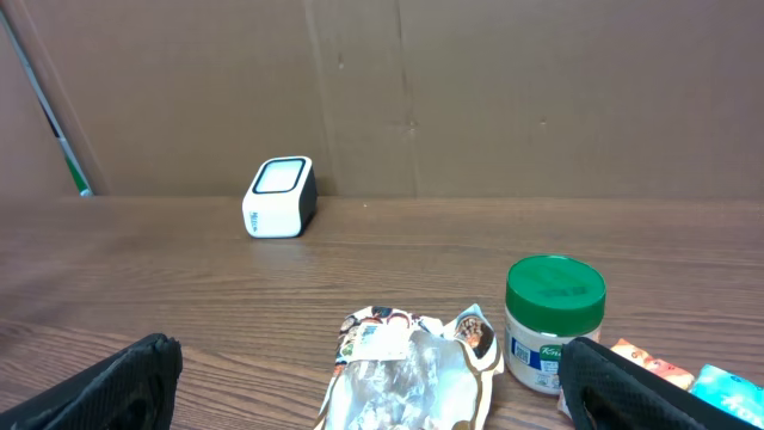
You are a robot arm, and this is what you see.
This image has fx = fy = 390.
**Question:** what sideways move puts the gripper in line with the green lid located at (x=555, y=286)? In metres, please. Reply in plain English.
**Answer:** Centering the tool tip on the green lid located at (x=555, y=286) calls for a sideways translation of 0.123 metres to the right.

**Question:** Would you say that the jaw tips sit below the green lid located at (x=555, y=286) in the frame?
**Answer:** Yes.

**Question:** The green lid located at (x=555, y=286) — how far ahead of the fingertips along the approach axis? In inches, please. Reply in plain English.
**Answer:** The along-axis distance from the fingertips to the green lid located at (x=555, y=286) works out to 6.0 inches.

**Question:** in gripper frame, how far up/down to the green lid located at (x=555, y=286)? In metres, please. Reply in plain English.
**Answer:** The TCP, moving up or down in the gripper frame to center on the green lid located at (x=555, y=286), needs to go 0.087 metres down.

